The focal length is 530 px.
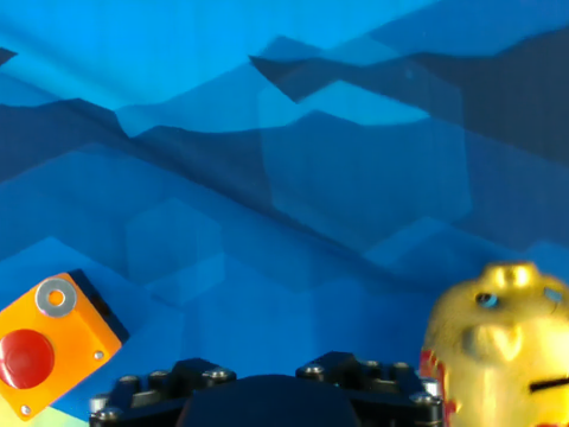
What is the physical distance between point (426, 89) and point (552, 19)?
0.119 meters

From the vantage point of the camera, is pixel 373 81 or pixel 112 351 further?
pixel 373 81

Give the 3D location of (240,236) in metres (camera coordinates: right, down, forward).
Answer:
(-0.036, 0.019, 0.436)

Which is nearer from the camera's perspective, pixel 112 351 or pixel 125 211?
pixel 112 351

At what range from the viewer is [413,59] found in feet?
1.451

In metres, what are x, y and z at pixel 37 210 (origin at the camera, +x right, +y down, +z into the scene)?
(-0.199, -0.002, 0.429)

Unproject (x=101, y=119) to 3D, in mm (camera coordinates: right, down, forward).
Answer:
(-143, -74, 418)

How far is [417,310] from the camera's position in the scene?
441mm

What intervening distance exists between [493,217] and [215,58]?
0.261m

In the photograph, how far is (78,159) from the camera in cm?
43.0

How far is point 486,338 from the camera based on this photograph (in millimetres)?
336

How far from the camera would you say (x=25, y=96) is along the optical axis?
42.7cm

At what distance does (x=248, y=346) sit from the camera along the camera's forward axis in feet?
1.433

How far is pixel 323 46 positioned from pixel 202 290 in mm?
221

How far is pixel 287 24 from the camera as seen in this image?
17.26 inches

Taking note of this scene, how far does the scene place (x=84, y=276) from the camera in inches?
16.95

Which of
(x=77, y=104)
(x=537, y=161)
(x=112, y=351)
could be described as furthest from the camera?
(x=537, y=161)

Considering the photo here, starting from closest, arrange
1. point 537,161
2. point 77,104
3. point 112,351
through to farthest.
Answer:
1. point 112,351
2. point 77,104
3. point 537,161

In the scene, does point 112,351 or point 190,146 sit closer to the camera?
point 112,351

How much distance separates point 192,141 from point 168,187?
4.3 cm

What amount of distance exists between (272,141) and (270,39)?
8.3 centimetres

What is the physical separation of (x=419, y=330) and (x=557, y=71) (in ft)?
0.786

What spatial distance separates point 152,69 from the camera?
432 mm
